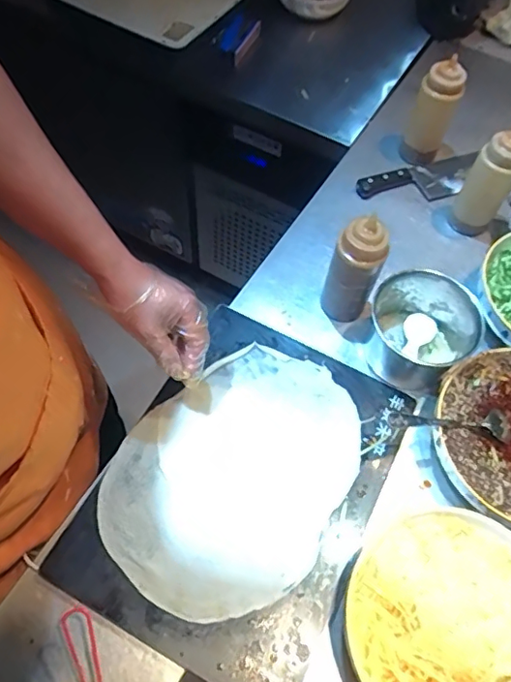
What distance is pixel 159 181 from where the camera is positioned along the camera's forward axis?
4.600ft

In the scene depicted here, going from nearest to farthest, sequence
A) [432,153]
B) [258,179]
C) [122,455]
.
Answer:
[122,455], [432,153], [258,179]

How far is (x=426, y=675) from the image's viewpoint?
537 millimetres

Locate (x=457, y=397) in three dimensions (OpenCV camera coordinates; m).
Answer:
(0.254, 0.071, 0.685)

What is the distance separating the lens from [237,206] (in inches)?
50.42

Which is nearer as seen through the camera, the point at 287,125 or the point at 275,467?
the point at 275,467

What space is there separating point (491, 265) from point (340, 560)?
1.557 ft

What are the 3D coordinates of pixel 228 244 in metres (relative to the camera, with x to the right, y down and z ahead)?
(-0.069, -0.249, 1.407)

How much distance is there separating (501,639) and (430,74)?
784mm

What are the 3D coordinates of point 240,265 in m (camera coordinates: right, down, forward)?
(-0.040, -0.200, 1.451)

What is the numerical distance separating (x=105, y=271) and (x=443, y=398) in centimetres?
43.4

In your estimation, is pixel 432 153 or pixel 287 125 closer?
pixel 432 153

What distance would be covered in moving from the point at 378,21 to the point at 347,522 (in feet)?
3.435

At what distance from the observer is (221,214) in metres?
1.340

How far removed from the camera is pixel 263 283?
810mm

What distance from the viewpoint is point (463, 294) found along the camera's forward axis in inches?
28.55

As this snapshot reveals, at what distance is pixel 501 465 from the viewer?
0.654 metres

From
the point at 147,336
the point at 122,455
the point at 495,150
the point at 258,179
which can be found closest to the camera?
the point at 147,336

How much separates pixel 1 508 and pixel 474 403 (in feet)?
1.808

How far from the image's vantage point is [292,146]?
1.037m

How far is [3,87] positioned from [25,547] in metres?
0.487

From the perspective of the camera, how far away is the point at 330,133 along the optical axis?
0.973 metres

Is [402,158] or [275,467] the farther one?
[402,158]
